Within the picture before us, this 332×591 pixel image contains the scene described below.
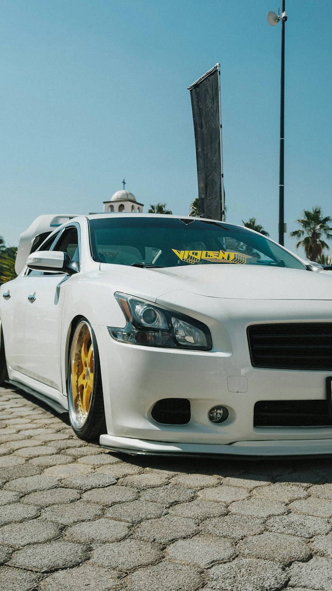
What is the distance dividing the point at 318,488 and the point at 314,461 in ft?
1.39

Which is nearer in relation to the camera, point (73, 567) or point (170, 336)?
point (73, 567)

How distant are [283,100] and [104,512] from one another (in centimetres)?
1285

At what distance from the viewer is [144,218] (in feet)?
14.5

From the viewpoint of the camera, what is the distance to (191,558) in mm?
1945

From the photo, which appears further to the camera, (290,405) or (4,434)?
(4,434)

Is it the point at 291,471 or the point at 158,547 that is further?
the point at 291,471

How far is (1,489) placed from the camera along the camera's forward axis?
8.75 ft

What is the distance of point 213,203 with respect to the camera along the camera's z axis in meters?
9.64

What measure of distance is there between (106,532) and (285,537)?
625 millimetres

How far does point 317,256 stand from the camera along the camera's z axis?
47964 mm

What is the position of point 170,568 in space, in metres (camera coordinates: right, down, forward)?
(0.02, 0.83, 1.87)

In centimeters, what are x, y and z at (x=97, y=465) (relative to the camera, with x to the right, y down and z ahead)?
(-34, 84, 305)

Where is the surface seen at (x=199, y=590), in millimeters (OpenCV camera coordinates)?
(93, 824, 1732)

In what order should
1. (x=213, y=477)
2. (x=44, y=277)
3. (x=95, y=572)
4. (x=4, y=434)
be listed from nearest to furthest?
(x=95, y=572)
(x=213, y=477)
(x=4, y=434)
(x=44, y=277)

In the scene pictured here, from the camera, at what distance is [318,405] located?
288 centimetres

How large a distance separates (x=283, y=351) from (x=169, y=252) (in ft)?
4.49

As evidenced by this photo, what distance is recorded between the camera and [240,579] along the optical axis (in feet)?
5.89

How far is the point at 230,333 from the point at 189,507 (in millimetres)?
792

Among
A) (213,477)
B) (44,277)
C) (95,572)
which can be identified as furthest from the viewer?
(44,277)

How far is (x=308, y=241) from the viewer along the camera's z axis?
47744 mm

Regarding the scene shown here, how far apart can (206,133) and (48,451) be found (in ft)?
24.9

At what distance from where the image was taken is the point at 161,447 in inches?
113
